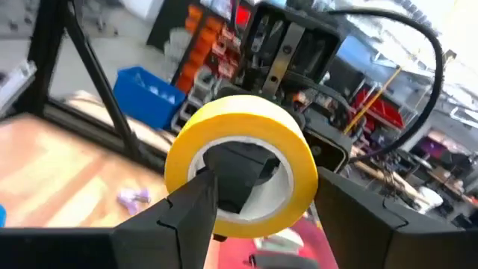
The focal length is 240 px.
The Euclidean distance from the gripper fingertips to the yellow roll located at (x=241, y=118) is 3.6 cm.
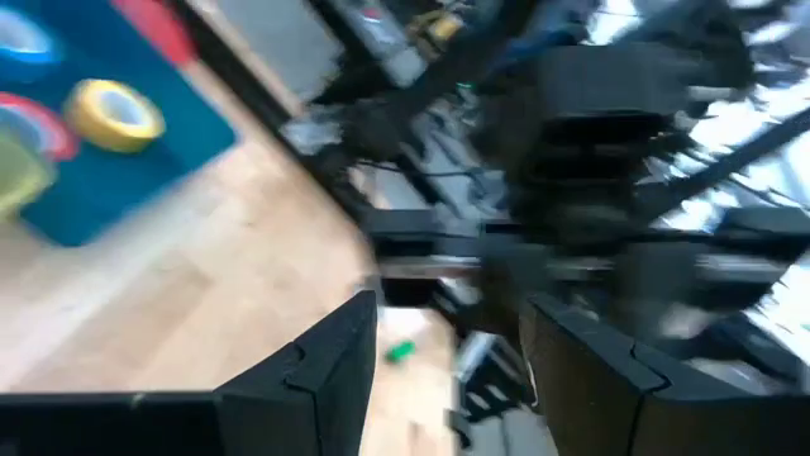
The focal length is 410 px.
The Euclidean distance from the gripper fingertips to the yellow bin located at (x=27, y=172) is 25.9 cm.
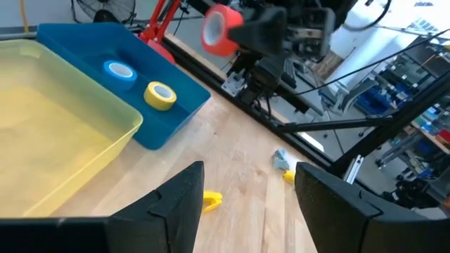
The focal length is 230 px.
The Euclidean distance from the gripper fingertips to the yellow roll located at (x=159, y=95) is 37.9 cm.
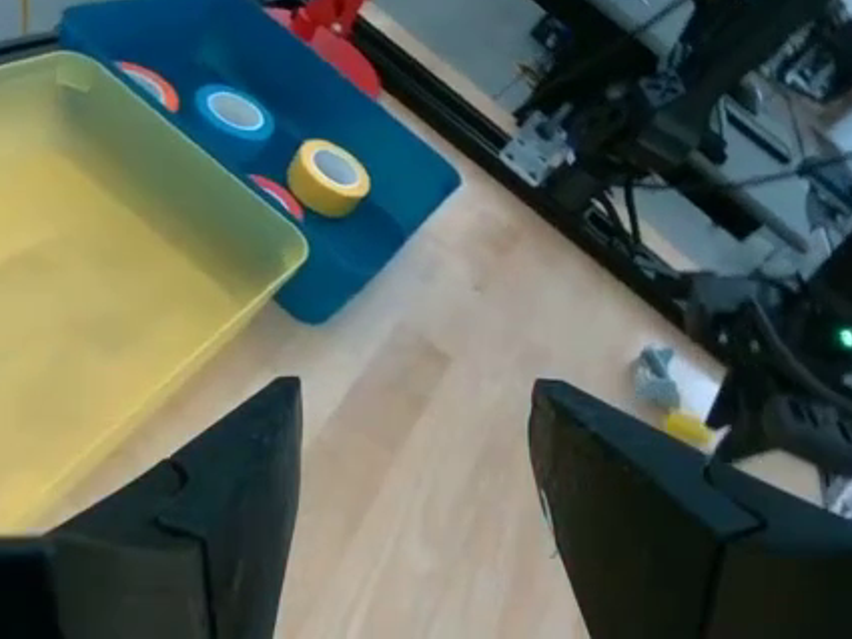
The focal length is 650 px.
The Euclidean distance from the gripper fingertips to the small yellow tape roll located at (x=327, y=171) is 40.3 cm.
